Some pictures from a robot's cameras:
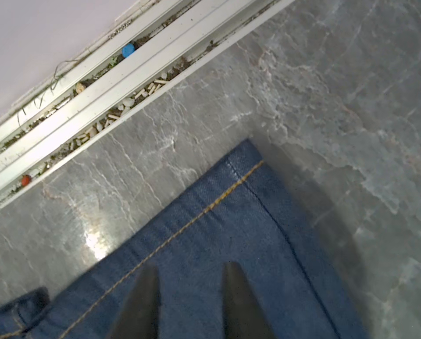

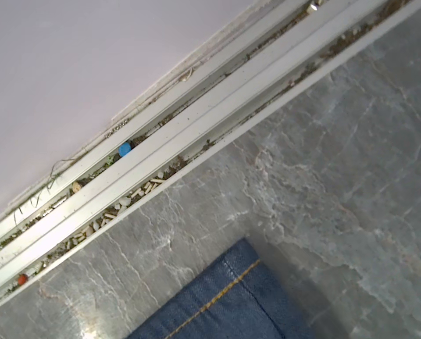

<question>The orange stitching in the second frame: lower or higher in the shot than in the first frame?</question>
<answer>lower</answer>
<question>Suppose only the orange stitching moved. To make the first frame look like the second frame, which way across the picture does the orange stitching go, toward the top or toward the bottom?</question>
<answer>toward the bottom</answer>
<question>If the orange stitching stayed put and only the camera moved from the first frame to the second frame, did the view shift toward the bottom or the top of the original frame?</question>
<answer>the top</answer>
